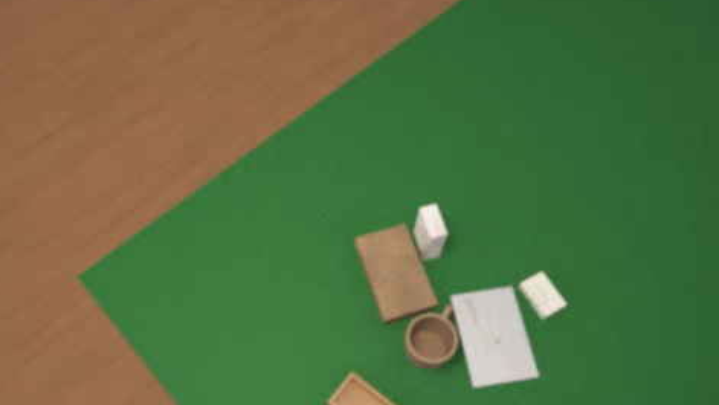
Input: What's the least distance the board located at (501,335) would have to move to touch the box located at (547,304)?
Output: 1.3 centimeters
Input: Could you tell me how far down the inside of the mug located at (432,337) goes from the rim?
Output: 6.0 centimeters
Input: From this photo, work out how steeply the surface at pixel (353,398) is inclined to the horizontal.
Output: 1 degree
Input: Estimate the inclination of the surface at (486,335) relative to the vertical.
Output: 89 degrees
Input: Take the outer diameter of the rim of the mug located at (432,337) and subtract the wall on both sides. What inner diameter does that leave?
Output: 7.1 centimeters
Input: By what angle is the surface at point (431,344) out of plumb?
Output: 90 degrees
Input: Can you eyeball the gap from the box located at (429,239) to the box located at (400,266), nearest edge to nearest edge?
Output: 1.1 centimeters
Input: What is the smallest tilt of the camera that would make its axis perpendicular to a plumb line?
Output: 61 degrees
